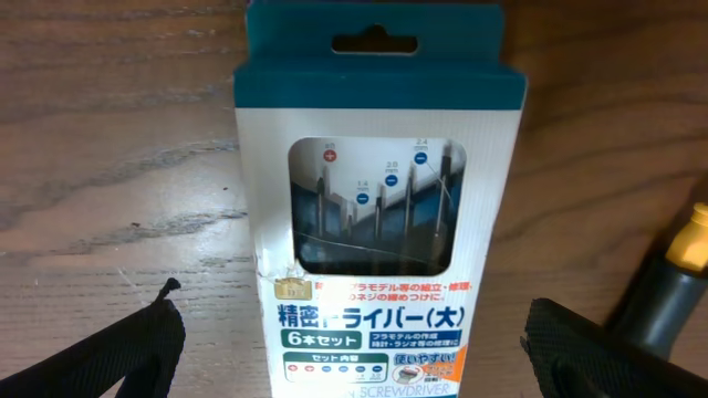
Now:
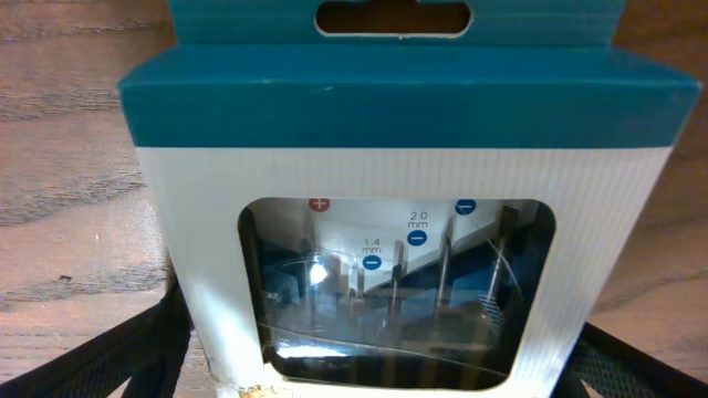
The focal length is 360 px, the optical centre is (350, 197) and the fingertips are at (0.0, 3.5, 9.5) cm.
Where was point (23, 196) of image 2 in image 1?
[117, 163]
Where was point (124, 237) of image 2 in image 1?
[181, 191]
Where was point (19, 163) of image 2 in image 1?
[120, 140]
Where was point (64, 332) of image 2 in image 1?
[128, 270]
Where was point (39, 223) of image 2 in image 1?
[124, 183]
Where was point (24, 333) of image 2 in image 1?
[99, 272]
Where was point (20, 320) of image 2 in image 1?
[98, 261]
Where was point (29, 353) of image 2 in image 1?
[98, 290]
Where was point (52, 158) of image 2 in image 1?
[142, 136]
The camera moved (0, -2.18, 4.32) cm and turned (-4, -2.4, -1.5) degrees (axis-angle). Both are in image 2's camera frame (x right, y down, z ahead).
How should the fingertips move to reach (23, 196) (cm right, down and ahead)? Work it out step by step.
In image 1: (117, 163)
Lens distortion: small
Corrected for the turn = (117, 163) rotated by (4, 2.4, 1.5) degrees = (137, 133)
Parallax in x = 137 - 23 = 114 px
Pixels from centre = 137 - 350 = -213 px
Depth = (focal length * move right - pixels from centre * move ahead) / parallax = (360 * 0 - (-213) * 4.32) / 114 = (0 - (-920.16)) / 114 = 920.16 / 114 = 8.1 cm
Right of the camera = (x - centre x) * depth / focal length = (23 - 350) * 8.1 / 360 = -7.4 cm
Down from the camera = (y - centre y) * depth / focal length = (196 - 197) * 8.1 / 360 = 0.0 cm
From the fingertips = (right, down, depth) - fingertips = (-7.4, 0.0, 8.1) - (0.0, 3.5, 9.5) = (-7.4, -3.5, -1.4) cm
Between the fingers? no
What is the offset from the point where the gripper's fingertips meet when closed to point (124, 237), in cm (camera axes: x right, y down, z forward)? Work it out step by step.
In image 1: (181, 191)
Lens distortion: small
Corrected for the turn = (181, 191) rotated by (4, 2.4, 1.5) degrees = (199, 162)
Parallax in x = 199 - 124 = 75 px
Pixels from centre = 199 - 350 = -151 px
Depth = (focal length * move right - pixels from centre * move ahead) / parallax = (360 * 0 - (-151) * 4.32) / 75 = (0 - (-652.32)) / 75 = 652.32 / 75 = 8.7 cm
Right of the camera = (x - centre x) * depth / focal length = (124 - 350) * 8.7 / 360 = -5.5 cm
Down from the camera = (y - centre y) * depth / focal length = (237 - 197) * 8.7 / 360 = 1.0 cm
From the fingertips = (right, down, depth) - fingertips = (-5.5, 1.0, 8.7) - (0.0, 3.5, 9.5) = (-5.5, -2.5, -0.8) cm
Between the fingers? no
